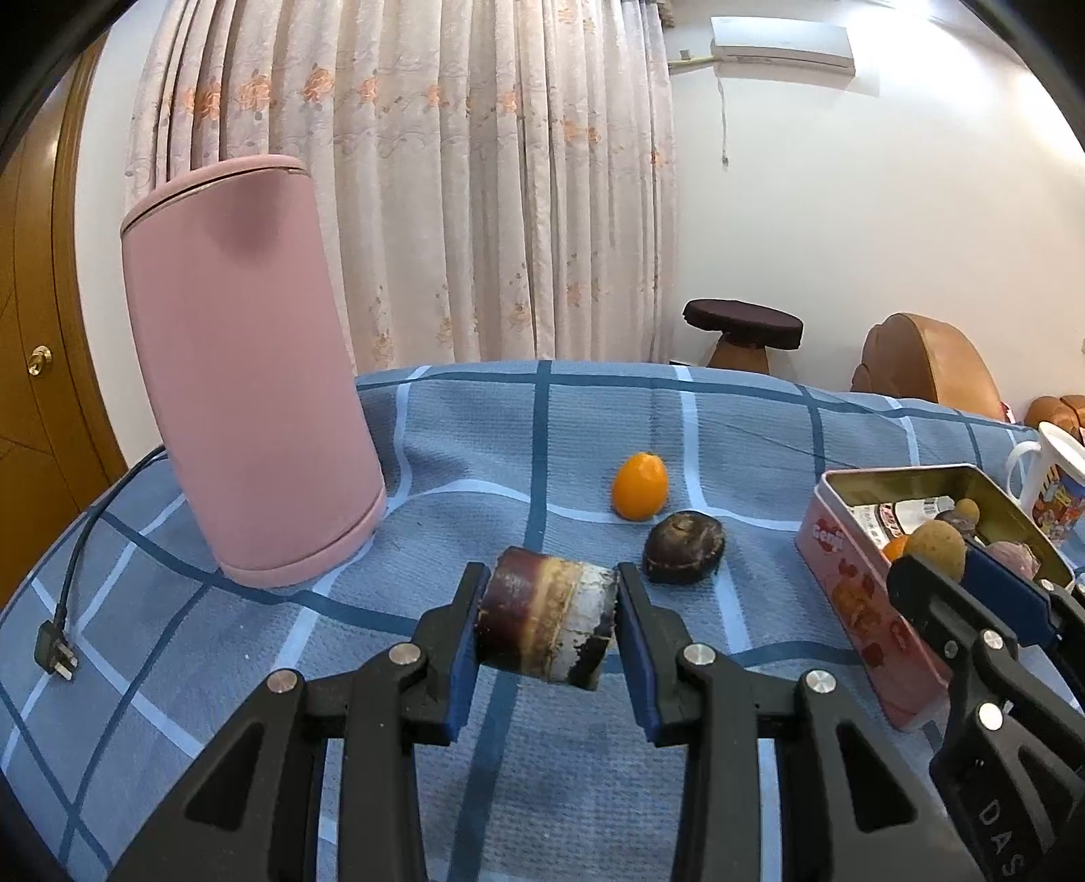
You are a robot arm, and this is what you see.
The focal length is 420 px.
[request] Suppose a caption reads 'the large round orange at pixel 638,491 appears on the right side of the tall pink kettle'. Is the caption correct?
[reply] Yes.
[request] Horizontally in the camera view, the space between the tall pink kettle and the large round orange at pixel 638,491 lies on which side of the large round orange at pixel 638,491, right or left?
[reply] Left.
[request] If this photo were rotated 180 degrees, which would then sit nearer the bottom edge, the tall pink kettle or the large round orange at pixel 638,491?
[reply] The tall pink kettle.
